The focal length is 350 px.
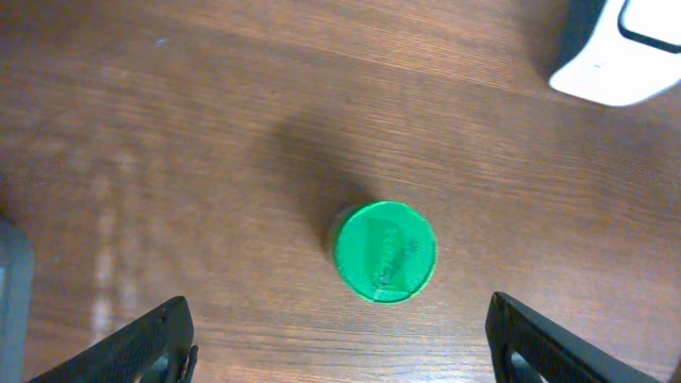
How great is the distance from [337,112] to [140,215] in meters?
0.19

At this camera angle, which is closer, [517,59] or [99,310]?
[99,310]

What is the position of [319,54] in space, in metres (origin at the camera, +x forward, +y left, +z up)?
(0.315, 0.020, 0.126)

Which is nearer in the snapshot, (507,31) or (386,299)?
(386,299)

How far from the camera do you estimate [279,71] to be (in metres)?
0.31

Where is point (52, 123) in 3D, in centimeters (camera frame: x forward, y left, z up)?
(28.2, 23.8, 5.6)

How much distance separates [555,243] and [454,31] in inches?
8.91

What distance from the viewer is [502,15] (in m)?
0.34

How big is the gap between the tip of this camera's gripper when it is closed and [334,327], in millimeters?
219

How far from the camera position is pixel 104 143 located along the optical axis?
286 millimetres

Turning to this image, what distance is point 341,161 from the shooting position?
31.0 centimetres

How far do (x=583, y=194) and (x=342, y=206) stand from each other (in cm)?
24.0

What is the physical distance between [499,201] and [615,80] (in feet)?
0.48

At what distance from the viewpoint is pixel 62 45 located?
0.29 m

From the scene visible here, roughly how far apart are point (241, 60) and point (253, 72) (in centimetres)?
1.6

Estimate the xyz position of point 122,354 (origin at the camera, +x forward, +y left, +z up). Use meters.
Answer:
(0.066, 0.043, -0.032)

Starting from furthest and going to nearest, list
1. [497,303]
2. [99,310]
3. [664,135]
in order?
[664,135]
[99,310]
[497,303]

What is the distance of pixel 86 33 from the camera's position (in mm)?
291

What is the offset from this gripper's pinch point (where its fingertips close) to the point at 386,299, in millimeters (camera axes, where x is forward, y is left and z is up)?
(128, -30, -36)

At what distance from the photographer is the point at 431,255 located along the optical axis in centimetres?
22.8

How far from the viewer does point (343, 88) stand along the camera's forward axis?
315mm

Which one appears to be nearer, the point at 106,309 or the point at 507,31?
the point at 106,309

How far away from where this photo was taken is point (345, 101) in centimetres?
31.4

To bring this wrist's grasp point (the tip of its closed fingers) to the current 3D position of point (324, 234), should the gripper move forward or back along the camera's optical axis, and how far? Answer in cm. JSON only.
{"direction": "forward", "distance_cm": 20.8}

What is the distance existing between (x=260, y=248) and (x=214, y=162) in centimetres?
8.4

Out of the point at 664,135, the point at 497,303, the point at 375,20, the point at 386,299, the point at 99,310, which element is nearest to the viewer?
the point at 497,303

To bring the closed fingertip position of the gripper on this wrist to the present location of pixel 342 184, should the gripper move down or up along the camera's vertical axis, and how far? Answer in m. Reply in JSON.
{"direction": "up", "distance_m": 0.041}
